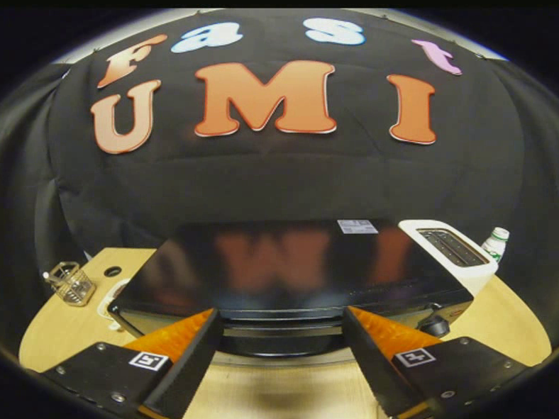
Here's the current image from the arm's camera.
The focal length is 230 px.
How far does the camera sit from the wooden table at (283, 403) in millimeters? That's 207 mm.
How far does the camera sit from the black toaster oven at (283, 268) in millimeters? That's 244 mm.
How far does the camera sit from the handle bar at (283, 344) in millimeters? That's 174 mm.
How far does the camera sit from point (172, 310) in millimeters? That's 175 mm.
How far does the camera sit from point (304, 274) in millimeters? That's 232 mm.
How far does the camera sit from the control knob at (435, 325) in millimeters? That's 176 mm.
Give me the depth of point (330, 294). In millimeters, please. Close to 198 mm.
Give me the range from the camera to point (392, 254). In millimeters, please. That's 264 mm.
